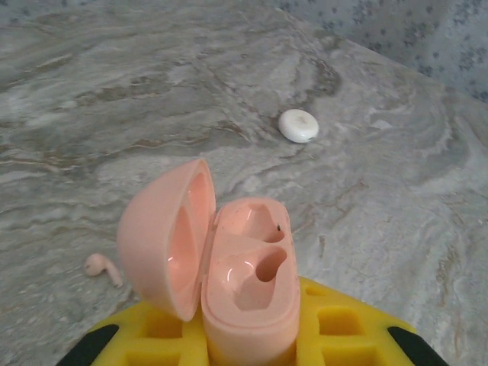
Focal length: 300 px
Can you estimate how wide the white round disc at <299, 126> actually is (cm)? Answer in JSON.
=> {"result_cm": 4.9}
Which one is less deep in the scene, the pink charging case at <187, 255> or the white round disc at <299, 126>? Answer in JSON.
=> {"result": "pink charging case"}
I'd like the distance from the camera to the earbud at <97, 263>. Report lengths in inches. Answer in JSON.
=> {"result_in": 8.7}
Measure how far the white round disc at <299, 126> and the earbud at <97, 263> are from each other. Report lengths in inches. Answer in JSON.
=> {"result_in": 9.9}
